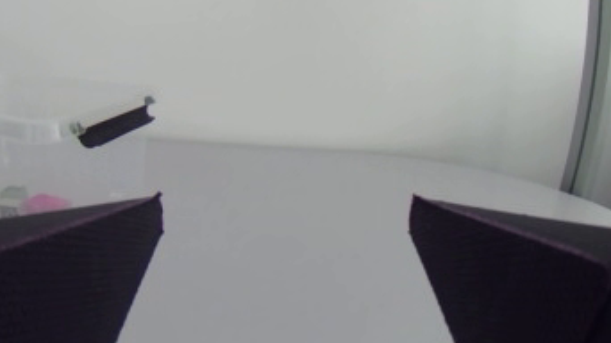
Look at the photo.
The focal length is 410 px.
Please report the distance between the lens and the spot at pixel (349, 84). 0.782m, roughly.
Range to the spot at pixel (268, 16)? That's 0.725m.
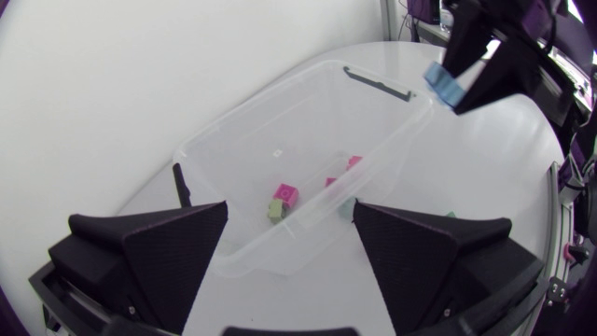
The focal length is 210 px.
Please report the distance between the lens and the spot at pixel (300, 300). 0.243m, roughly.
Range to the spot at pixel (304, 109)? That's 0.324m.
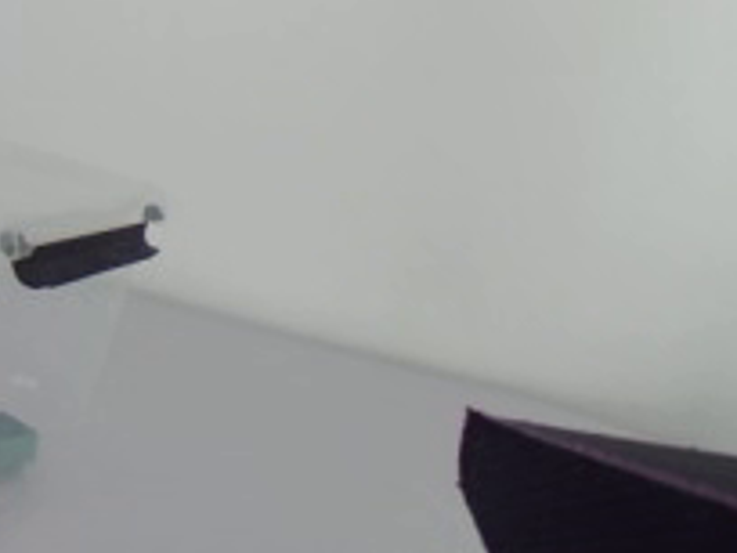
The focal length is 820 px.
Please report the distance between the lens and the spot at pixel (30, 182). 0.434m, roughly.
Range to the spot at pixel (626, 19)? That's 0.748m.
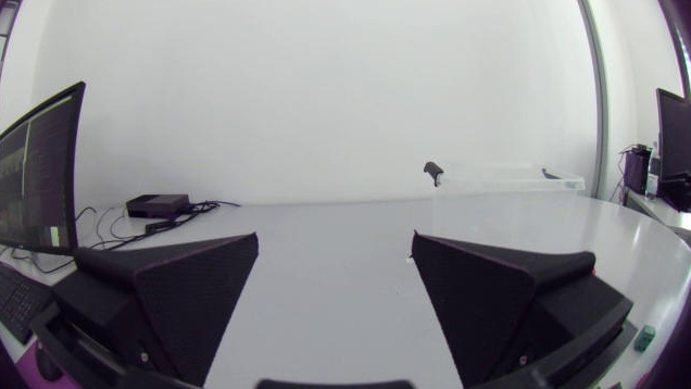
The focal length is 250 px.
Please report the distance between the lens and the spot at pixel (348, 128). 0.755m, roughly.
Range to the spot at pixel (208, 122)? That's 0.721m.
